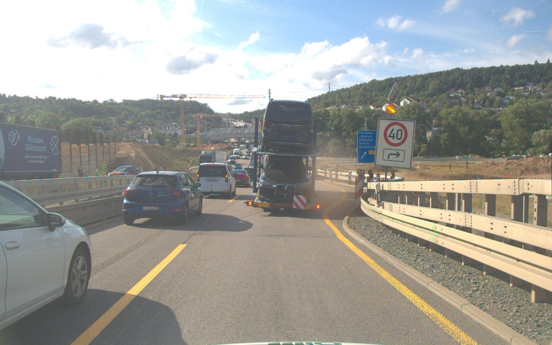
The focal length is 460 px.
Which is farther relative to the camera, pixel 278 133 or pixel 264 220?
pixel 278 133

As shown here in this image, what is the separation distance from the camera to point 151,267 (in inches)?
292

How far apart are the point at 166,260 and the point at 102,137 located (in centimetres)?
6672

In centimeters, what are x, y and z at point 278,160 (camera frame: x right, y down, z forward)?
(-7, -34, 1724)

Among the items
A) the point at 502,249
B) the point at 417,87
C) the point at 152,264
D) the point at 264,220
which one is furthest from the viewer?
the point at 417,87

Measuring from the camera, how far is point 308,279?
6.78 metres

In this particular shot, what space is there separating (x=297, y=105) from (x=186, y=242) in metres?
7.41

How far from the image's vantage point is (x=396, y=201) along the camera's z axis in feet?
36.0

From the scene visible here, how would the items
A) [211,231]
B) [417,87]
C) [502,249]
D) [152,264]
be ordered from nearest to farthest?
[502,249] < [152,264] < [211,231] < [417,87]

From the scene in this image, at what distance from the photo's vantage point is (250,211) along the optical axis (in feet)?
57.5

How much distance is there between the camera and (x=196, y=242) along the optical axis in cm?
998

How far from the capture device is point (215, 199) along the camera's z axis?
2442 centimetres

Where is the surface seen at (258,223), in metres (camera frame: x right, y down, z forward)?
(-0.67, 1.52, 13.73)

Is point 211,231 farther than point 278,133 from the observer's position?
No

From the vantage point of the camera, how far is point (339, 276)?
6.87 m

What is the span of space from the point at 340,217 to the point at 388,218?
224 inches

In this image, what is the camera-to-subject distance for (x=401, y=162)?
623 inches

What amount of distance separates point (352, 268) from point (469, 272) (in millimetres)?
1749

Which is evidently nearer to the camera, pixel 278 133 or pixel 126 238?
pixel 126 238

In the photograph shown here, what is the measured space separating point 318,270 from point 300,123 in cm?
913

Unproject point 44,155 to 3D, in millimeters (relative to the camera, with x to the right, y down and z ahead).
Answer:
(-16696, -959, 32809)

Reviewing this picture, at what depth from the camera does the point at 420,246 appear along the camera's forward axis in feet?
30.0

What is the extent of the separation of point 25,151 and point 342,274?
29486 mm
